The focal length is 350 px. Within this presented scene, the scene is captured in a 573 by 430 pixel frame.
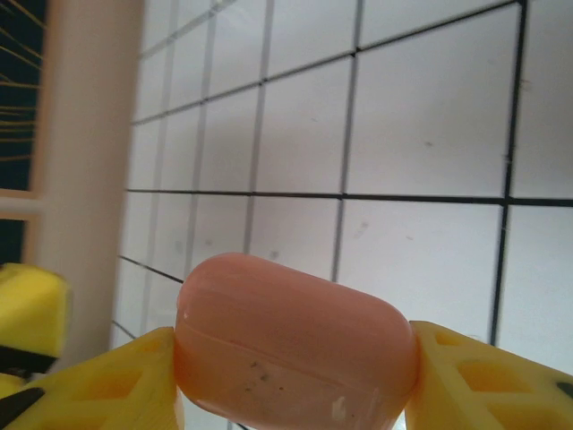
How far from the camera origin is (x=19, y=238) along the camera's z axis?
510 mm

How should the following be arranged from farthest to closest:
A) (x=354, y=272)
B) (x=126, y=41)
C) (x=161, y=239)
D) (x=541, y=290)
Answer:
(x=126, y=41)
(x=161, y=239)
(x=354, y=272)
(x=541, y=290)

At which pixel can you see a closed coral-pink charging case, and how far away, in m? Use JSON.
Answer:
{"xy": [291, 354], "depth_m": 0.077}

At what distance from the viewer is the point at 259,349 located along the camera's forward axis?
0.078 meters

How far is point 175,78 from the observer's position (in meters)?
0.439

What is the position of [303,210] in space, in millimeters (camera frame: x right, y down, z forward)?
(13, -7, 267)

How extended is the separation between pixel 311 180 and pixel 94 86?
0.476 m

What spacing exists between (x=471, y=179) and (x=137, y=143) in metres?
0.466

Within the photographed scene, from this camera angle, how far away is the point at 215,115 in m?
0.366

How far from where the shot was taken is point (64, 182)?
542mm

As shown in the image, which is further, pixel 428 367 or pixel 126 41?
pixel 126 41

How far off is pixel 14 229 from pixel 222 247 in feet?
1.216

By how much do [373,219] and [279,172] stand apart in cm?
9.7

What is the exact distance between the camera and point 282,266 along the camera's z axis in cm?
8.9

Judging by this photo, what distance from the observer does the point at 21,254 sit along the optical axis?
0.513m

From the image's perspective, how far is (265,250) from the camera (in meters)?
0.296

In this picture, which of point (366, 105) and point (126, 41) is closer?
point (366, 105)

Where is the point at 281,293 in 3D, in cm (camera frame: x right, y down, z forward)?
(-0.1, 1.7, 8.0)
